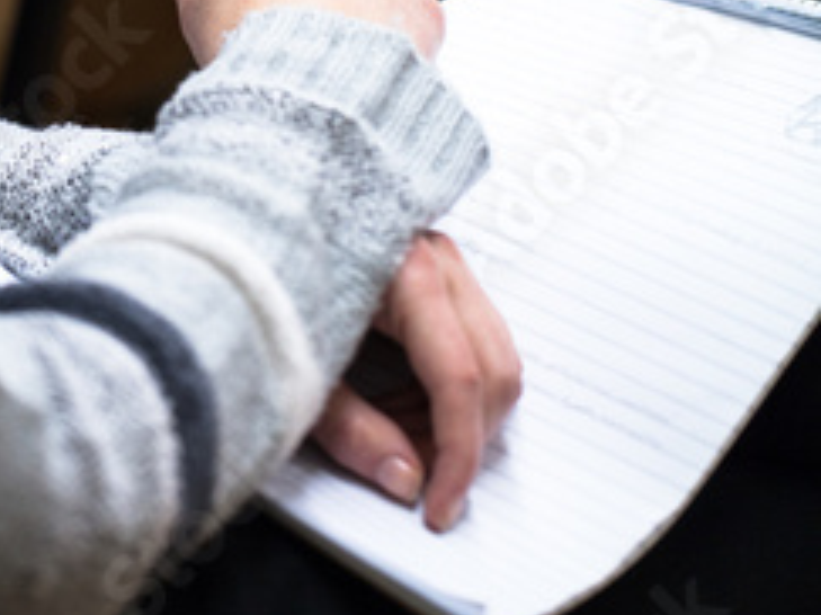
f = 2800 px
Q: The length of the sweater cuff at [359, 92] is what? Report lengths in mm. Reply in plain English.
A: The longest visible dimension of the sweater cuff at [359, 92] is 98 millimeters.
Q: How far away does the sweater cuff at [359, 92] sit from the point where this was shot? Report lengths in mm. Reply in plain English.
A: The depth of the sweater cuff at [359, 92] is 974 millimeters.
